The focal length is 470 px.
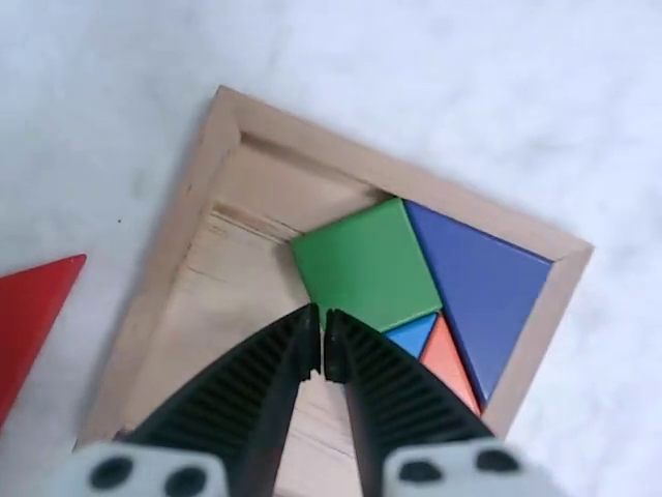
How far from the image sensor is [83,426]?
0.146 m

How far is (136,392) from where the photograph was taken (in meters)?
0.144

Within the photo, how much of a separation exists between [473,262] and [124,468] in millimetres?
100

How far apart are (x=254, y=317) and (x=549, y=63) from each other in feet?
0.382

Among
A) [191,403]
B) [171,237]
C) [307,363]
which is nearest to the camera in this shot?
[191,403]

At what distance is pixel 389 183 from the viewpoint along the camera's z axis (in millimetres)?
135

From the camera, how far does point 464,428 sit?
0.273 ft

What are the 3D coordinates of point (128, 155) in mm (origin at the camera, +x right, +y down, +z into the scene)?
(-63, -28, 139)

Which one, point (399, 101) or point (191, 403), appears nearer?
point (191, 403)

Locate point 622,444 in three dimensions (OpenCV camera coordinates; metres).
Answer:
(0.090, 0.062, 0.149)

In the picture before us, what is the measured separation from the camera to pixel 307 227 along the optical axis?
14.0cm

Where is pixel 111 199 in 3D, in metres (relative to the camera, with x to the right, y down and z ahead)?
(-0.069, -0.015, 0.141)

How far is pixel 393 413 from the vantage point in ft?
0.288

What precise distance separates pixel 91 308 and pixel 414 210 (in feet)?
0.336

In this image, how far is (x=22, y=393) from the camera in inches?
5.77

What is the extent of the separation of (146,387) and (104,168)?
0.068m

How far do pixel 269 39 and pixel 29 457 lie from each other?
15.0 centimetres

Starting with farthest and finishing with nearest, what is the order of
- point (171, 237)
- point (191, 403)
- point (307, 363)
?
1. point (171, 237)
2. point (307, 363)
3. point (191, 403)

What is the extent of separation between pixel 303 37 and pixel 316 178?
4.1cm

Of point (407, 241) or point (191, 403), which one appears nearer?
point (191, 403)

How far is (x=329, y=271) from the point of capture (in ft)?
0.443

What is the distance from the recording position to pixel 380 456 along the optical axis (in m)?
0.078
